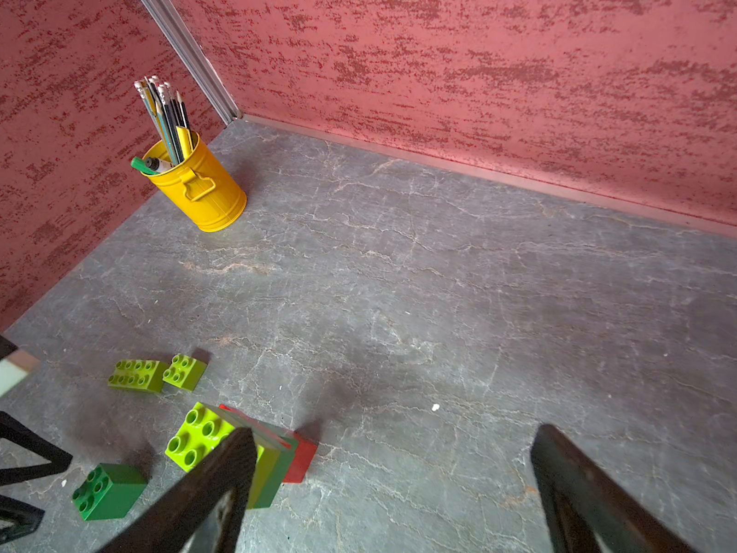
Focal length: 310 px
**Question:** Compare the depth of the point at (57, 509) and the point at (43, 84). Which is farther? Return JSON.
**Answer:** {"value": "point at (43, 84)"}

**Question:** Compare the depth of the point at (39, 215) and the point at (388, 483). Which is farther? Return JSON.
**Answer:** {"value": "point at (39, 215)"}

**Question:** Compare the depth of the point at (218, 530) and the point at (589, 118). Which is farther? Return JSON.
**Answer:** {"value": "point at (589, 118)"}

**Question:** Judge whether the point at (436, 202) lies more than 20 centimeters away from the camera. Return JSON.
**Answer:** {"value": true}

